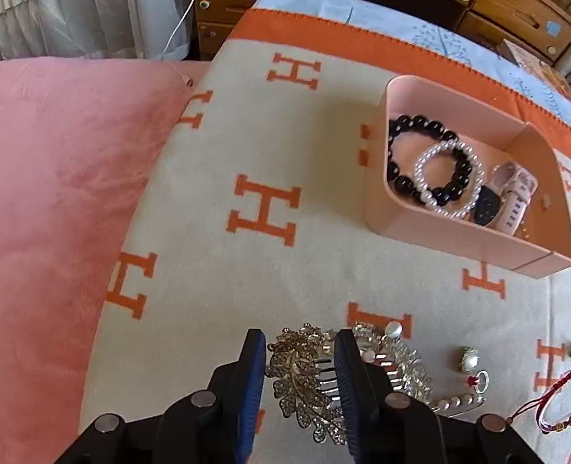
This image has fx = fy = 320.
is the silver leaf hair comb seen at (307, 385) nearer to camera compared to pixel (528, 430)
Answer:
yes
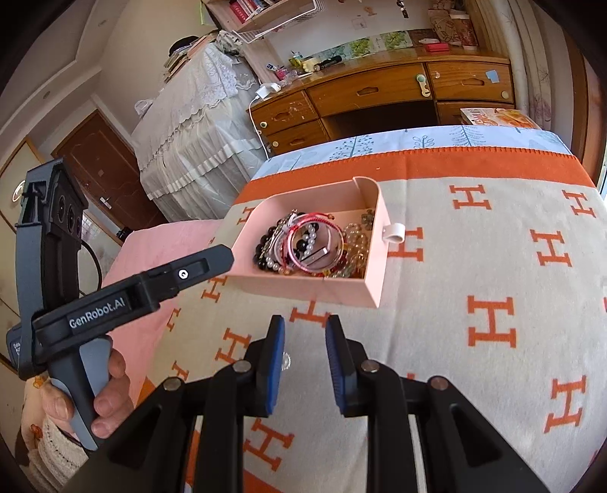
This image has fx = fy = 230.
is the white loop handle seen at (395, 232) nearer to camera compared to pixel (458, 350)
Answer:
no
